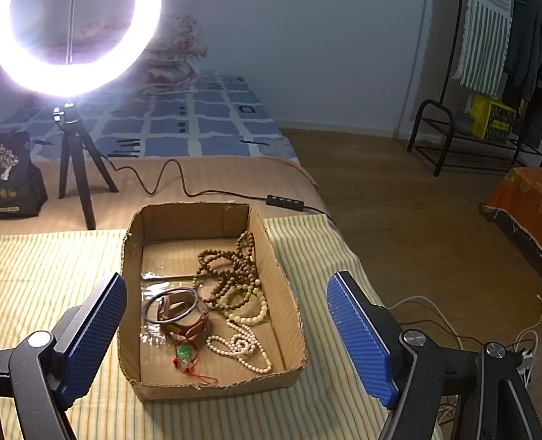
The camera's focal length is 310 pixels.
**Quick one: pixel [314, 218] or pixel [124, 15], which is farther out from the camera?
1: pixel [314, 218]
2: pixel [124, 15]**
1

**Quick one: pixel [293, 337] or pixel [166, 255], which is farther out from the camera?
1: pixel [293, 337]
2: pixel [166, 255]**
2

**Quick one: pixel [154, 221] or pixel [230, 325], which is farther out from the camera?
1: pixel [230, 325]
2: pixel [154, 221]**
2

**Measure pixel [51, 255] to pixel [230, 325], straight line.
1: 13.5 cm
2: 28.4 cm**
2

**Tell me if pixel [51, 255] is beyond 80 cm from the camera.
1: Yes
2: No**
2

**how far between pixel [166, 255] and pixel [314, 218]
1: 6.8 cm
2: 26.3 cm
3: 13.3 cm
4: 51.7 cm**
2

